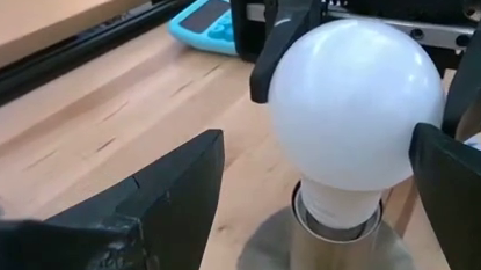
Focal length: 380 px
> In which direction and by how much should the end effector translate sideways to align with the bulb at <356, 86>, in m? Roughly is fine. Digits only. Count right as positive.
0.01
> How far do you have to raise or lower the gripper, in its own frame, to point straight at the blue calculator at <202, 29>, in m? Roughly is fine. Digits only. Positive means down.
0.03
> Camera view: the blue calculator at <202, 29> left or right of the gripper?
left
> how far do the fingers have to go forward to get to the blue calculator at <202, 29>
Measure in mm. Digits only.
316
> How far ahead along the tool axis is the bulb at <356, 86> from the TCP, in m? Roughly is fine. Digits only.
0.01
